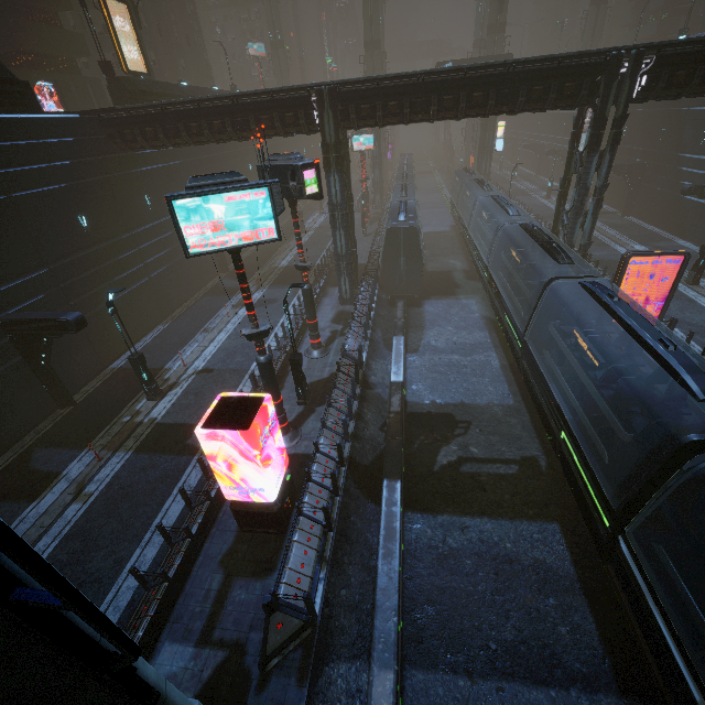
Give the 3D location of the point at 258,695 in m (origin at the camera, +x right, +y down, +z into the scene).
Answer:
(-2.10, 7.64, 7.84)

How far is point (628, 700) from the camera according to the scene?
8.06 meters

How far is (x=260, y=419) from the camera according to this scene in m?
15.1

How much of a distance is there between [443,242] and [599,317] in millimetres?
27111

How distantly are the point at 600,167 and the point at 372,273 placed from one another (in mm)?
14970

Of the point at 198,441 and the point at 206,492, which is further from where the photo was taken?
the point at 198,441

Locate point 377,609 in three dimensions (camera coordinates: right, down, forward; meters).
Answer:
(0.66, 6.81, 9.34)

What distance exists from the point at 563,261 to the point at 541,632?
1258 cm

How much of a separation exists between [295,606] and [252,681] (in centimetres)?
164

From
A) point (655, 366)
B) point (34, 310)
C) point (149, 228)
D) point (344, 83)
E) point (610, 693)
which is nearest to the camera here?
point (610, 693)

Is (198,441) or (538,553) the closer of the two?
(538,553)

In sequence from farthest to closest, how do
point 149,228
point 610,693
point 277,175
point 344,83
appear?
point 149,228 > point 344,83 > point 277,175 > point 610,693

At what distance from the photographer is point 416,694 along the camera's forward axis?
332 inches

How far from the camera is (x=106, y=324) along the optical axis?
2009 cm

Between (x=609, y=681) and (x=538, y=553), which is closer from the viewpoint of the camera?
(x=609, y=681)

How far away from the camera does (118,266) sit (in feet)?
67.8

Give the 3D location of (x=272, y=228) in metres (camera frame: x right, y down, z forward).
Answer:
(-2.21, -3.43, 9.76)

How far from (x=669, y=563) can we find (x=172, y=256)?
28.9m

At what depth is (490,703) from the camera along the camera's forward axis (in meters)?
8.21

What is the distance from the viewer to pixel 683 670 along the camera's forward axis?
622cm

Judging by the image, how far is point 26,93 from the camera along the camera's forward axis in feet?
53.1

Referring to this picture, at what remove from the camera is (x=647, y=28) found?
51.0 meters

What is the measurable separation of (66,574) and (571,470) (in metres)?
15.5
